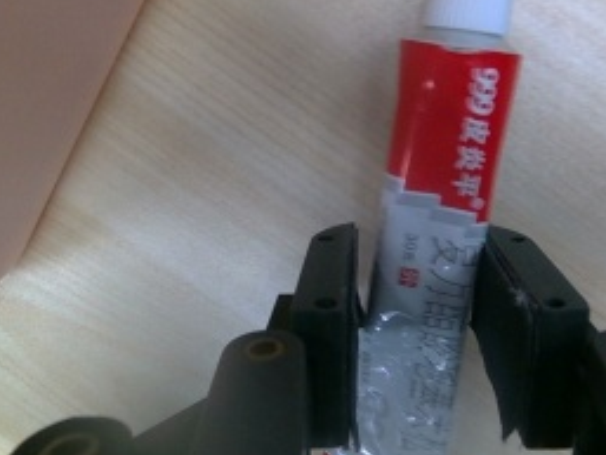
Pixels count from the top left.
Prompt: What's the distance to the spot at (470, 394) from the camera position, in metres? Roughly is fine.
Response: About 0.12m from the camera.

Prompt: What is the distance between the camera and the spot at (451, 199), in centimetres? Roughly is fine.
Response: Estimated at 8cm.

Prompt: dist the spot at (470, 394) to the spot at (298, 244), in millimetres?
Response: 56mm

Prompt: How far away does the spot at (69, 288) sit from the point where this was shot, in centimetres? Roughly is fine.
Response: Maybe 13cm.

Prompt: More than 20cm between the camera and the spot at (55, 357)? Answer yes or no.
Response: No.

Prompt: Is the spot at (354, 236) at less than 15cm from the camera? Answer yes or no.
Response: Yes.

